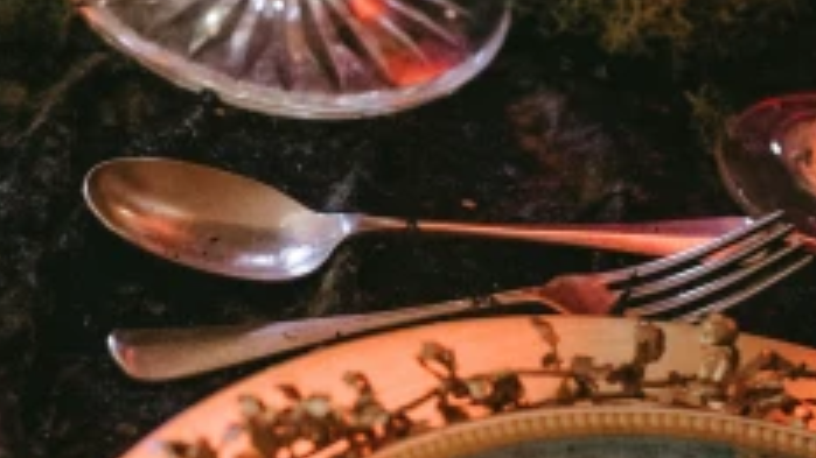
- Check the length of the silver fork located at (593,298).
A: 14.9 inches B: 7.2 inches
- B: 7.2 inches
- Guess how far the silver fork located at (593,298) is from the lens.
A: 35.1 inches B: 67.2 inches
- A: 35.1 inches
